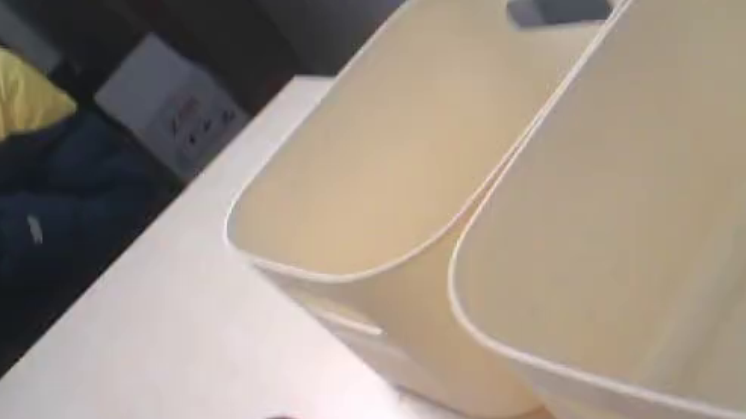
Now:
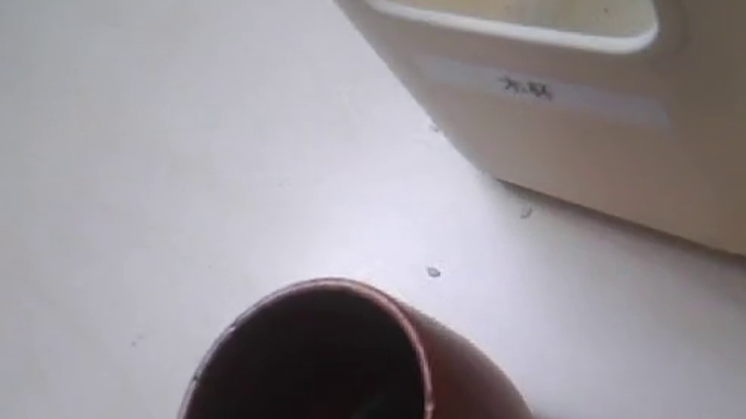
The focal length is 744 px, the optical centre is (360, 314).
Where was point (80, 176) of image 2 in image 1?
[177, 375]
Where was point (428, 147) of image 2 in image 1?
[363, 365]
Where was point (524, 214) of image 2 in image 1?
[400, 401]
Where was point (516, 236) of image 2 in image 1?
[395, 411]
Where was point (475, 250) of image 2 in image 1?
[376, 418]
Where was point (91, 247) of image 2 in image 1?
[178, 417]
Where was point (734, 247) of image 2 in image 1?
[474, 415]
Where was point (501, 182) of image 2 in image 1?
[393, 384]
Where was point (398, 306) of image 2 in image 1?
out of view
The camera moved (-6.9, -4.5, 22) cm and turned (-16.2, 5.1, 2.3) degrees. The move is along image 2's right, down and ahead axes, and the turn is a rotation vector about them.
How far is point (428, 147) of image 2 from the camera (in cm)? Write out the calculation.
In image 1: (363, 365)
Lens distortion: small
With the camera's turn undone = (363, 365) rotated by (16.2, -5.1, -2.3) degrees = (293, 153)
Parallax in x = 293 - 428 = -135 px
Pixels from centre = 293 - 360 = -67 px
Depth = (focal length * move right - pixels from centre * move ahead) / parallax = (744 * (-6.9) - (-67) * 22) / (-135) = (-5133.6 - (-1474)) / (-135) = -3659.6 / (-135) = 27.1 cm
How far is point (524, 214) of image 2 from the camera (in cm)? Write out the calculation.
In image 1: (400, 401)
Lens distortion: small
With the camera's turn undone = (400, 401) rotated by (16.2, -5.1, -2.3) degrees = (333, 189)
Parallax in x = 333 - 524 = -191 px
Pixels from centre = 333 - 360 = -27 px
Depth = (focal length * move right - pixels from centre * move ahead) / parallax = (744 * (-6.9) - (-27) * 22) / (-191) = (-5133.6 - (-594)) / (-191) = -4539.6 / (-191) = 23.8 cm
